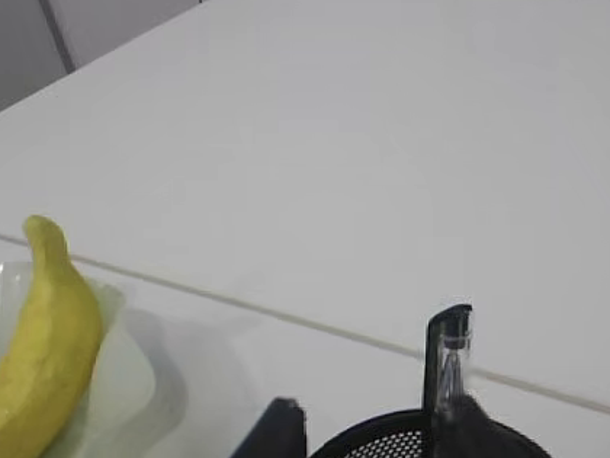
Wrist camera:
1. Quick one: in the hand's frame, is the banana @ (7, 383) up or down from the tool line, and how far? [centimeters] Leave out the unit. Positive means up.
-11.0
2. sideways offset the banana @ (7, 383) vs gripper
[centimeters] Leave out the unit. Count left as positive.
+16.0
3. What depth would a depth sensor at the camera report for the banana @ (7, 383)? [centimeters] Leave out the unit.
32.7
